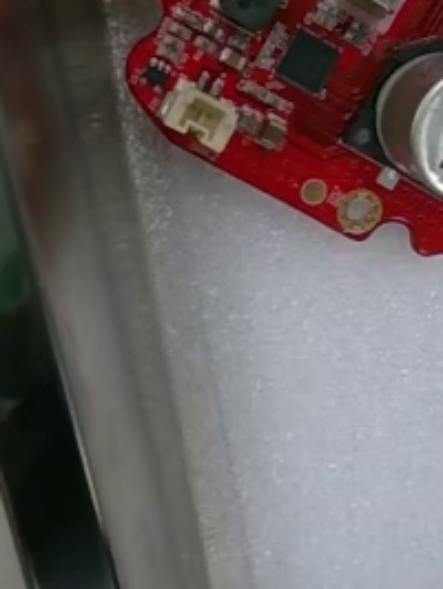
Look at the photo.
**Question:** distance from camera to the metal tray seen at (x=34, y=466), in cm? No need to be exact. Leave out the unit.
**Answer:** 10

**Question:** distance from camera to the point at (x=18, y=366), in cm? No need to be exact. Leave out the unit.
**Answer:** 10

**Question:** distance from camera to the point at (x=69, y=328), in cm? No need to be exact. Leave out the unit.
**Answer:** 10

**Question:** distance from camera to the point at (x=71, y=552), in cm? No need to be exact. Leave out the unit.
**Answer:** 11

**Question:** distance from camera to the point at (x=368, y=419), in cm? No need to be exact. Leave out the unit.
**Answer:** 13

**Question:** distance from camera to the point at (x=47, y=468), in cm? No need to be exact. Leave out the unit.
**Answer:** 10

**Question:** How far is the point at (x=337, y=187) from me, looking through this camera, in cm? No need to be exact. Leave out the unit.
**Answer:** 12

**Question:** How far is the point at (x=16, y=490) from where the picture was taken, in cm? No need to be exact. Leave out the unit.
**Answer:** 10

